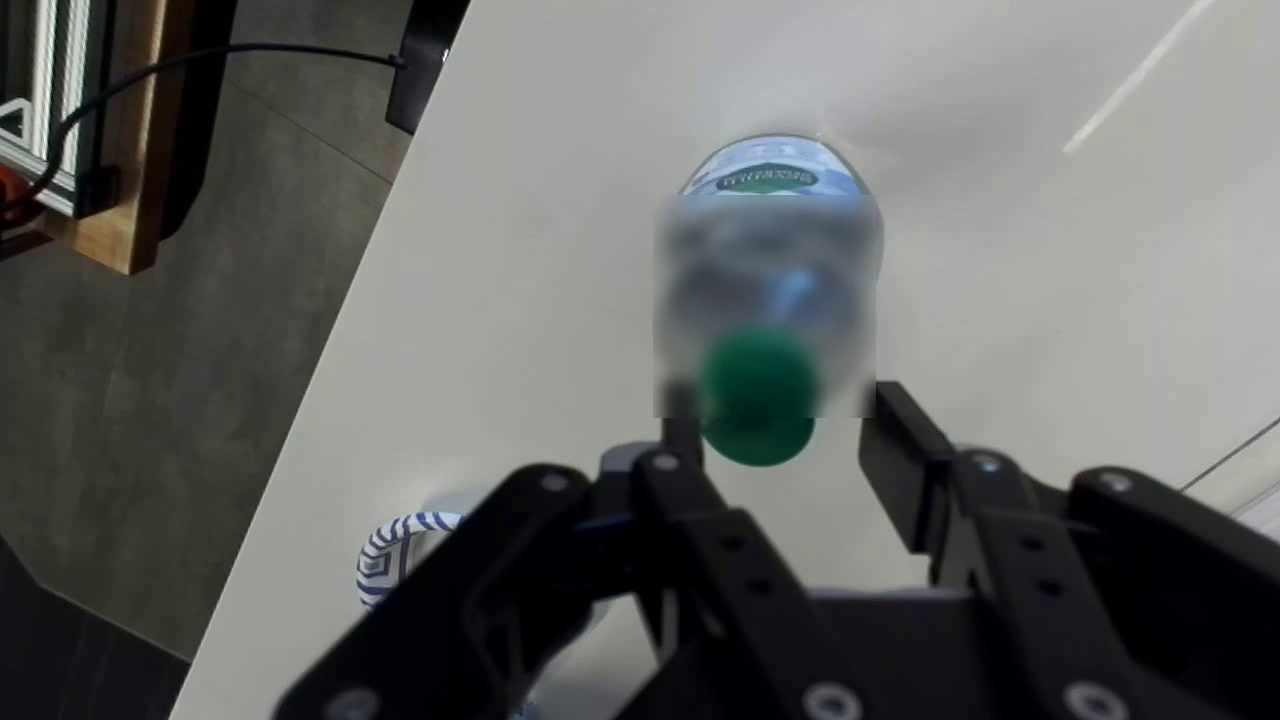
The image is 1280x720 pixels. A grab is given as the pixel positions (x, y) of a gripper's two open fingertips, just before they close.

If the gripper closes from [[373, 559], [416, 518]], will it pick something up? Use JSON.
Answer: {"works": false, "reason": "too_narrow"}

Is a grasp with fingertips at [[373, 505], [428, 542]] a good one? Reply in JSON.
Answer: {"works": true}

